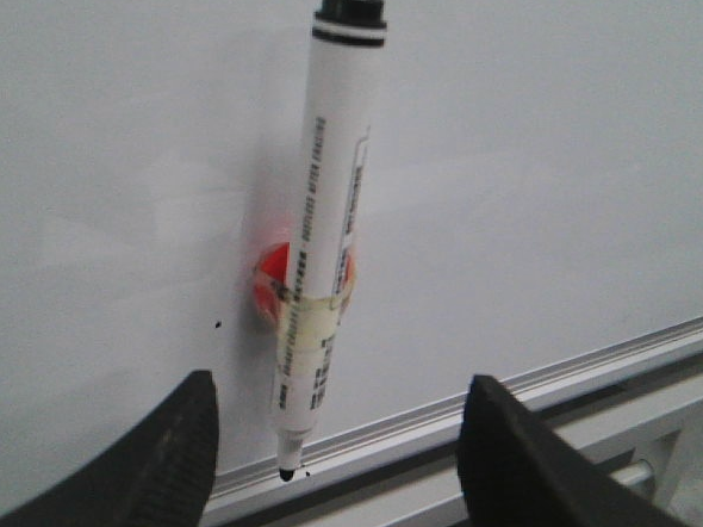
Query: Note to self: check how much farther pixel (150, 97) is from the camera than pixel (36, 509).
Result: Roughly 6.3 cm.
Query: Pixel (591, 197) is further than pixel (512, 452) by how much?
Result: Roughly 11.8 cm.
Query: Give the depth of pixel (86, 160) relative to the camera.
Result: Roughly 13.1 cm.
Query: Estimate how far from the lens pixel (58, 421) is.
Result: Roughly 16.2 cm.
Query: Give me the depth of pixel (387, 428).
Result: Roughly 22.2 cm.
